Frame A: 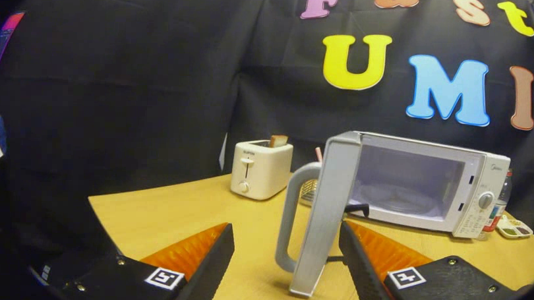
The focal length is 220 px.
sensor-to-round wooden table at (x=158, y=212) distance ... 40 cm
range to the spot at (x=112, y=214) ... 32 cm
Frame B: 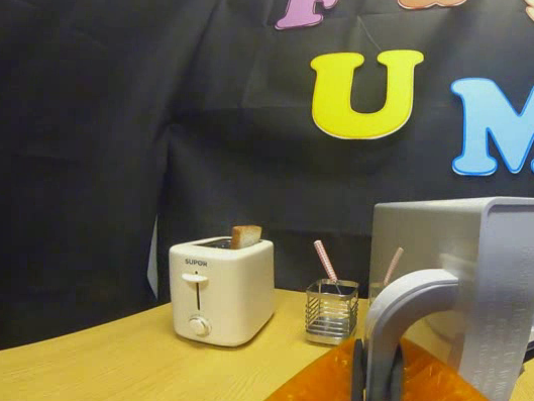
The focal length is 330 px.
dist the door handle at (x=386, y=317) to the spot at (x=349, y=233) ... 68 cm
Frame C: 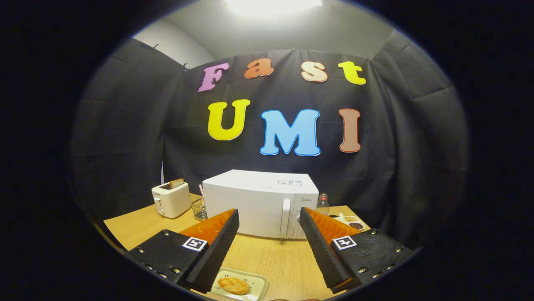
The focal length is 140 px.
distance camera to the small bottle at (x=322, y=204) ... 41 cm
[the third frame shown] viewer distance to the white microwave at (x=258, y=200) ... 40 cm
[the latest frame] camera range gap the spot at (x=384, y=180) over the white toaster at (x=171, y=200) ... 19 cm
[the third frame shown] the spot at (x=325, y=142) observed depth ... 71 cm
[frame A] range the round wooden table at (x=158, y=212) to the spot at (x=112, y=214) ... 11 cm
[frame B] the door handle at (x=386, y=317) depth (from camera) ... 11 cm
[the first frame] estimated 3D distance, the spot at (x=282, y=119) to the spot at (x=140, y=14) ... 83 cm
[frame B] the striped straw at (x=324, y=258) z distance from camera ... 57 cm
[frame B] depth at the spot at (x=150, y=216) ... 97 cm
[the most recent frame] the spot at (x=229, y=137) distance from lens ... 81 cm
